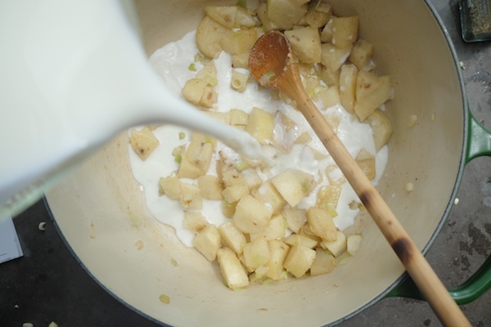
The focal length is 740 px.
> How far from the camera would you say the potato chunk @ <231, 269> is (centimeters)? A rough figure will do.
46 cm.
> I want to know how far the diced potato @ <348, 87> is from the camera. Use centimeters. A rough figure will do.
47 cm.
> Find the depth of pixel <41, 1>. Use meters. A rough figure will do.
0.35 m.
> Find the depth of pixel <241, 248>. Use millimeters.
464 mm.
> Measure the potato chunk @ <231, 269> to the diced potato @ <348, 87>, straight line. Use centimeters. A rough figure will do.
14 cm.
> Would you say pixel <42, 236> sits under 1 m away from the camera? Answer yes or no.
Yes.
